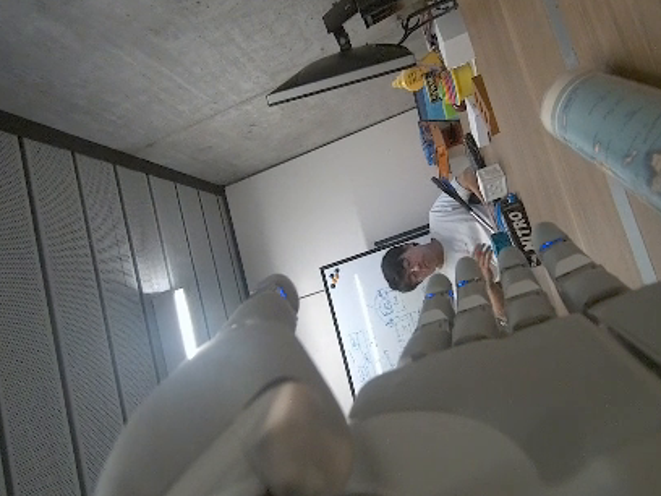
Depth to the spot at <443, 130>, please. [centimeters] 188.0 cm.
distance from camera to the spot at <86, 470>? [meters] 1.382 m.
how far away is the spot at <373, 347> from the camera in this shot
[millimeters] 2021 mm.
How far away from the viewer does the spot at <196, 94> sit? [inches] 66.1 in.
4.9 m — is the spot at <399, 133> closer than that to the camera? Yep.
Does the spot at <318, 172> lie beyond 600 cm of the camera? Nope.
